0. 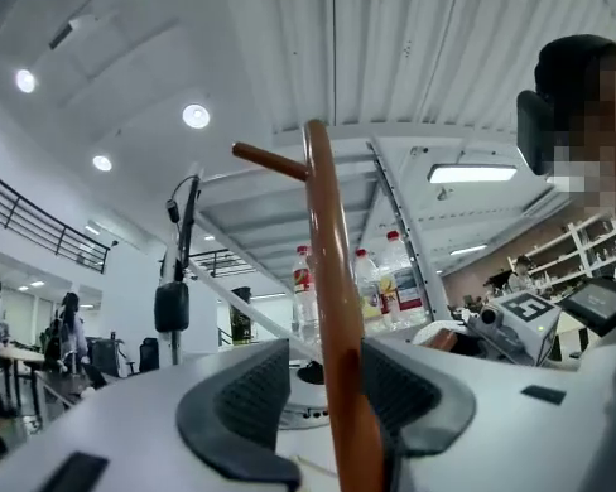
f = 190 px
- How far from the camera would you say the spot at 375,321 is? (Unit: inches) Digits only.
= 15.5
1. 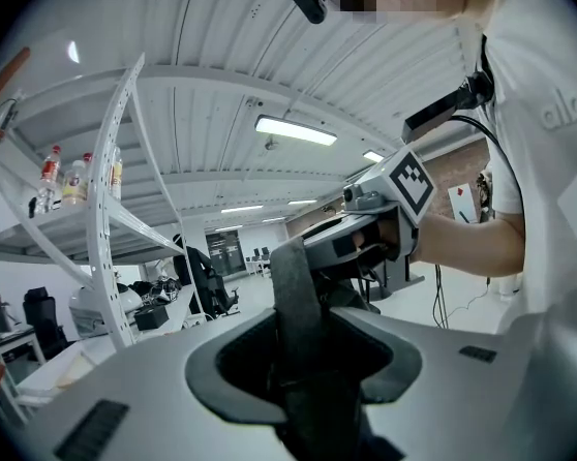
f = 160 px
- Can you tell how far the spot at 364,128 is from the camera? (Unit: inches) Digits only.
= 91.7
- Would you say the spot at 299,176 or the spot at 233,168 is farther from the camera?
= spot at 299,176
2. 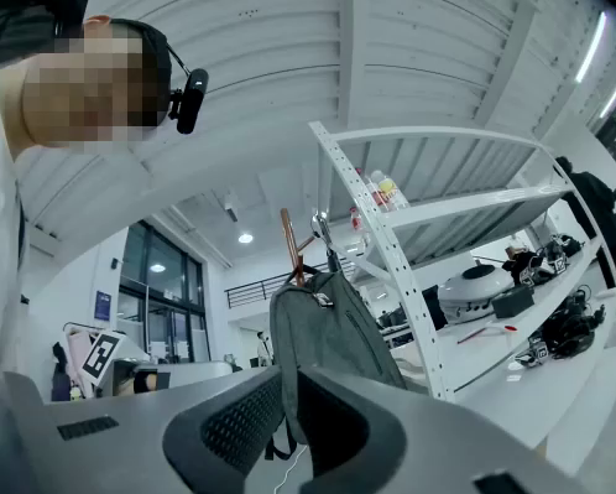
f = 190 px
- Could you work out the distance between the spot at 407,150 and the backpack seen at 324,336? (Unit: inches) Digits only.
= 36.7
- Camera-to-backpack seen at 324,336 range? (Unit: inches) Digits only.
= 17.9
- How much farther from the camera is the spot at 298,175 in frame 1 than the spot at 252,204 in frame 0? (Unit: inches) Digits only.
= 132.3
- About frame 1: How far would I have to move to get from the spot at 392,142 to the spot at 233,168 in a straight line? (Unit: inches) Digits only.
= 145.1
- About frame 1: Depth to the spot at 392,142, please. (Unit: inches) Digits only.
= 118.2
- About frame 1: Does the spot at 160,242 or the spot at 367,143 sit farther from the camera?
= spot at 367,143
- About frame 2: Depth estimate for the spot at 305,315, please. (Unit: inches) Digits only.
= 18.5
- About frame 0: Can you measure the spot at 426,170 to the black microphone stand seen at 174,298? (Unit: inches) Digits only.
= 99.4
